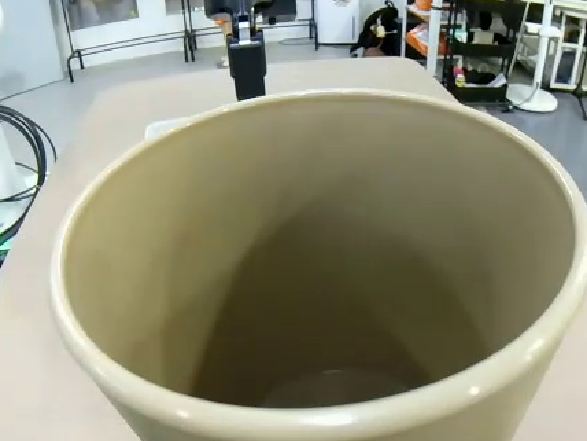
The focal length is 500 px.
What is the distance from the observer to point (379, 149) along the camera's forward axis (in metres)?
0.124

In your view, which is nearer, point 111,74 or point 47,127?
point 47,127

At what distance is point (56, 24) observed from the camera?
3.491 m

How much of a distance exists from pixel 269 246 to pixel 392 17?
3714 mm

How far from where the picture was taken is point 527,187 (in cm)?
9.4

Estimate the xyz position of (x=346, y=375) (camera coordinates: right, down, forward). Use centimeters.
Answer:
(1.7, 5.2, 16.0)

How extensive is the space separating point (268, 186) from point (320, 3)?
12.570ft

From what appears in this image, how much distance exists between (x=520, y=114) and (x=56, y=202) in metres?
2.746

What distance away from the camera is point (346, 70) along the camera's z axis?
2.754ft

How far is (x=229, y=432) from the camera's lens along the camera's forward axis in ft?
0.172

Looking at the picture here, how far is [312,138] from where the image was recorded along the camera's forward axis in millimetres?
127

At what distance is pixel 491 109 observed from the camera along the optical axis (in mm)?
2710

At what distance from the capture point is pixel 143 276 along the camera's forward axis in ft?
0.359

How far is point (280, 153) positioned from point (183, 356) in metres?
0.059

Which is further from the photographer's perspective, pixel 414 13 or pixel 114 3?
pixel 114 3

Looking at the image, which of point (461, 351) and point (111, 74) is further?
point (111, 74)

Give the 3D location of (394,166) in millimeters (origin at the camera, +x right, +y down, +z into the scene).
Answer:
(25, -14, 124)

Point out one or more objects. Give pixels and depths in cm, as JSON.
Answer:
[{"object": "cup", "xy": [318, 333], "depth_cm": 15.4}]
